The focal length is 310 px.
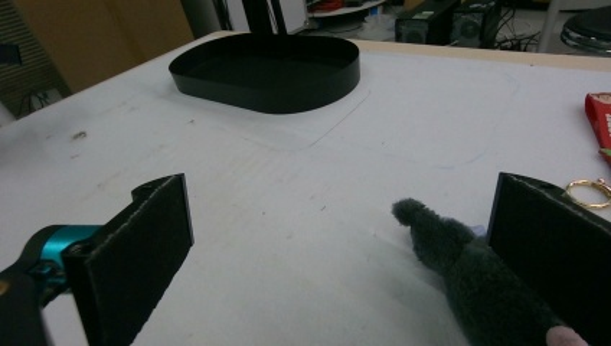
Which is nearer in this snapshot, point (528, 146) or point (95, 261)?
point (95, 261)

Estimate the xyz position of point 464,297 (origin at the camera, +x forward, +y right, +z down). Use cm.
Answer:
(12.8, 6.6, 5.2)

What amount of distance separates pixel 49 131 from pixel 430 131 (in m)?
0.483

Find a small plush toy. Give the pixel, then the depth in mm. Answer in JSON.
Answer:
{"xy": [467, 274], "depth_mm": 127}

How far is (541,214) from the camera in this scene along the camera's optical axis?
0.237 feet

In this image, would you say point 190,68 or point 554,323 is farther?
point 190,68

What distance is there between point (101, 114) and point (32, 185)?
151mm

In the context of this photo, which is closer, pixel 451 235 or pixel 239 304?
pixel 451 235

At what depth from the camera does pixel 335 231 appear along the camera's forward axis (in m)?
0.207

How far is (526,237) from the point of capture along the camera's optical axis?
77mm

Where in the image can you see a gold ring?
[587,192]

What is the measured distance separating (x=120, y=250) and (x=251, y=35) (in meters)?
0.502

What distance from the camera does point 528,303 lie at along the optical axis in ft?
0.308

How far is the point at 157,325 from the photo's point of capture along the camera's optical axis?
177mm

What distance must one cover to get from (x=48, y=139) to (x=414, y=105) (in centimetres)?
45.5

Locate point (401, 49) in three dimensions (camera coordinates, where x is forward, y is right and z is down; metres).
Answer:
(0.475, 0.146, -0.187)

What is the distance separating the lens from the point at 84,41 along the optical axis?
1.603 metres

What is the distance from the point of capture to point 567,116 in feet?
0.839

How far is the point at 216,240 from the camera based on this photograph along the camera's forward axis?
0.219 m
